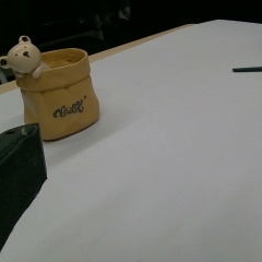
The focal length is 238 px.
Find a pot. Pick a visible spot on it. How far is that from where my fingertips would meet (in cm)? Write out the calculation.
Where the fingertips would meet: pixel (166, 135), depth ≈ 11.2 cm
Pot: pixel (58, 93), depth ≈ 23.4 cm
Forward = object depth − fingertip depth = 23.4 − 11.2 = 12.2 cm
Right of the fingertips ≈ -9.6 cm
Down from the fingertips ≈ -3.9 cm
Total distance = √(forward² + right² + down²) = √(12.2² + (-9.6)² + (-3.9)²) = 16.0 cm
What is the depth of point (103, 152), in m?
0.238
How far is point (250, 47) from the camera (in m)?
0.454
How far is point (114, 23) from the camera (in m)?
1.728
